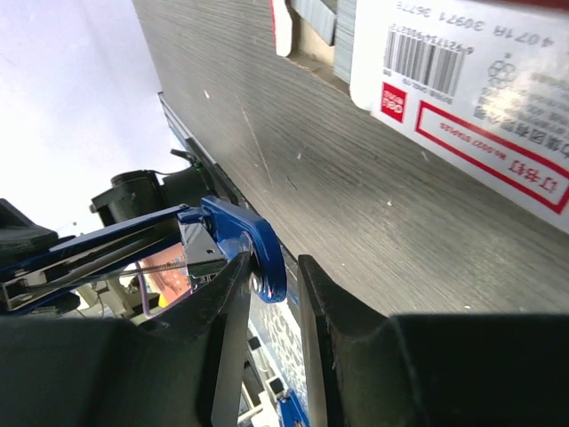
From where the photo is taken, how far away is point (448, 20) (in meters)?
0.08

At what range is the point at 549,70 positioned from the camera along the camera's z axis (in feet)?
0.21

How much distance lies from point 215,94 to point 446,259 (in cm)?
26.6

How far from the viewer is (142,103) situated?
0.69 meters

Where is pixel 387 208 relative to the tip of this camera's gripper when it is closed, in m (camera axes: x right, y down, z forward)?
(0.048, -0.022, 0.001)

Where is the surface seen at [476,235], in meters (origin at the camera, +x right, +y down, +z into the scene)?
(0.063, 0.006, 0.112)

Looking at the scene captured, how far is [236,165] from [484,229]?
0.28m

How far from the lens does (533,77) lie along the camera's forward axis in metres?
0.07

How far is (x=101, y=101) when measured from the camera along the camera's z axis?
2.127 ft

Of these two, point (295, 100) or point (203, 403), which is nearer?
point (203, 403)

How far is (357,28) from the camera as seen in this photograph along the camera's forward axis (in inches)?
4.13

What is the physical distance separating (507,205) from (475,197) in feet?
0.03

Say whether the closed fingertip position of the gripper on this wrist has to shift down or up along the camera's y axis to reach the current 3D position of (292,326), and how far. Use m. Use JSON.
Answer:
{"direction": "down", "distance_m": 0.110}

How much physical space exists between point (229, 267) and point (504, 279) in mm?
89

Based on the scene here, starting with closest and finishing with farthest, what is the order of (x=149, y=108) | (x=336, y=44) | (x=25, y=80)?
(x=336, y=44) → (x=25, y=80) → (x=149, y=108)

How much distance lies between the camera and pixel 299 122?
0.19 m

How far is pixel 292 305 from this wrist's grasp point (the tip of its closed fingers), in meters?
0.23

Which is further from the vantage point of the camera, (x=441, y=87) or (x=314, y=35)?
(x=314, y=35)

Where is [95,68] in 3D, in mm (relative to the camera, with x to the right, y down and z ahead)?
(-326, -265, 612)

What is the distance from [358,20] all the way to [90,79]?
2.157 feet

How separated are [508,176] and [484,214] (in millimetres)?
28

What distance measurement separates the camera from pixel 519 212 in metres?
0.10

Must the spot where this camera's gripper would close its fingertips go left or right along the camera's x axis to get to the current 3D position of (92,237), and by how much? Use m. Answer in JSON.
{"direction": "left", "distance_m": 0.096}

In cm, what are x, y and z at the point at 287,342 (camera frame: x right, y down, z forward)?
(1.1, 17.3, 48.2)

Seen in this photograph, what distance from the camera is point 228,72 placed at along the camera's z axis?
10.55 inches

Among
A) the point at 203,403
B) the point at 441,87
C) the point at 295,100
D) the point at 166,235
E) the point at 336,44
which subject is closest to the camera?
the point at 203,403
